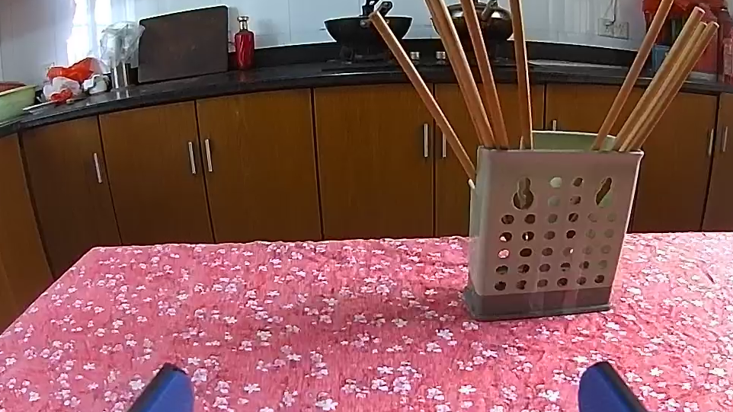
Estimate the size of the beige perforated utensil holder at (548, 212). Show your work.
Real size ≈ 15.1 cm
Edges: (547, 315), (559, 132)
Size in pixels = √((559 - 547)² + (315 - 132)²) = 183 px
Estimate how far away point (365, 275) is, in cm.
44.4
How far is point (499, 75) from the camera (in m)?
1.380
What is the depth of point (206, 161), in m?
1.409
